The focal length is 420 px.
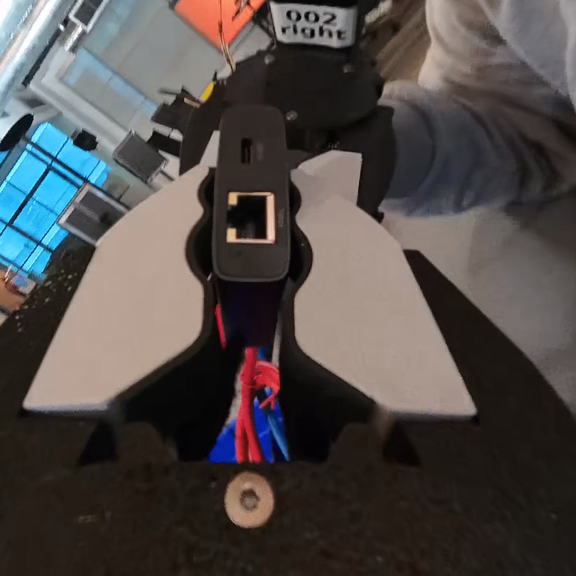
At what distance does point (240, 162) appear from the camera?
0.347 feet

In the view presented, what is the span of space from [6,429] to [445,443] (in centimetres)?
6.2

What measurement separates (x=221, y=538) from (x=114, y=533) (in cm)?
1.2

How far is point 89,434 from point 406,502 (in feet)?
0.138

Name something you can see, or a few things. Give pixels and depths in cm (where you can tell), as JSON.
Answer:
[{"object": "grey sleeve", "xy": [560, 109]}, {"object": "dark grey adapter", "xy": [251, 136], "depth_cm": 10.8}]

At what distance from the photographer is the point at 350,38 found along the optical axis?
18.8cm

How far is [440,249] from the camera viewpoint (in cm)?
45.4

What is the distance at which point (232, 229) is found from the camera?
0.103 meters

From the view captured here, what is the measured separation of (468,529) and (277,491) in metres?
0.021

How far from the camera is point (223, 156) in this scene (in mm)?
106

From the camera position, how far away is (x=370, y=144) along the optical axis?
0.600ft

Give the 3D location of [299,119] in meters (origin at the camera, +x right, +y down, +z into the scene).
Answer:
(0.004, -0.078, 0.184)

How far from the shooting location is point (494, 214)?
1.391 feet

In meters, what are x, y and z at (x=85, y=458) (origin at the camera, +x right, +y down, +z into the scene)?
(-0.028, 0.022, 0.061)

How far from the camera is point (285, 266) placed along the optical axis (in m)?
0.099
